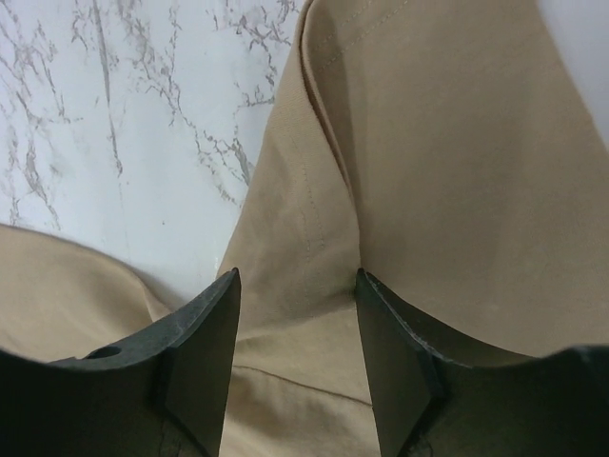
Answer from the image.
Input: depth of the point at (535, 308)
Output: 13.0 centimeters.
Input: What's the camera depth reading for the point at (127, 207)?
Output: 19.6 centimeters.
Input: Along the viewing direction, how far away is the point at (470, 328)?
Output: 14.0 centimeters.
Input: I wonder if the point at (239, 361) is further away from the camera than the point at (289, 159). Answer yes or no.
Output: Yes.
